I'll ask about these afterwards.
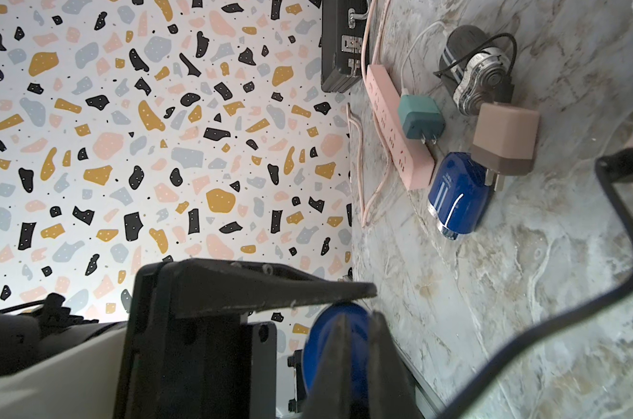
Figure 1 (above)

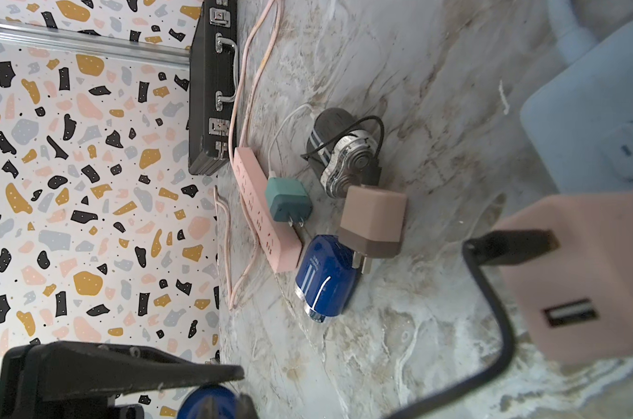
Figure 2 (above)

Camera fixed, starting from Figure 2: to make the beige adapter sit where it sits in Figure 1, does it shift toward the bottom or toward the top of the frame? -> toward the top
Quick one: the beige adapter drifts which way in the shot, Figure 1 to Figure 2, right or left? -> left
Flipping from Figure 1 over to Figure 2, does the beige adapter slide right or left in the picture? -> left
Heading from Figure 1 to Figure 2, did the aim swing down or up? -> up
